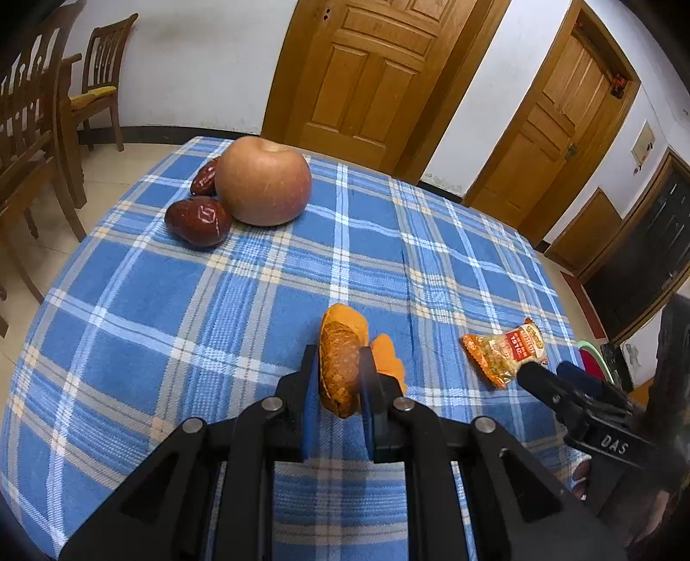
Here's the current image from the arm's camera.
what depth is the dark baseboard seen at x=173, y=128 at Answer: The camera is 113.1 centimetres from the dark baseboard seen at x=173, y=128.
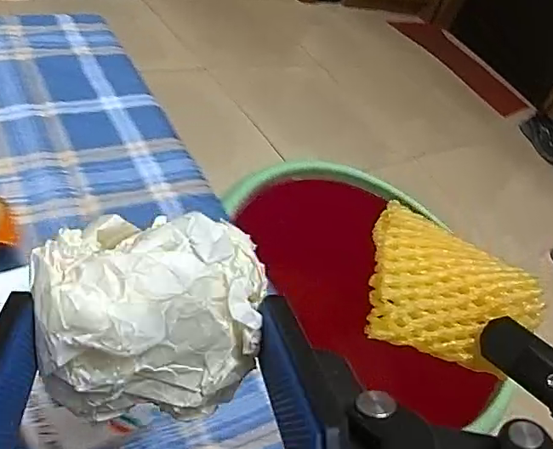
what depth is the spot at x=364, y=85 at Answer: The camera is 182.8 centimetres from the spot at x=364, y=85.
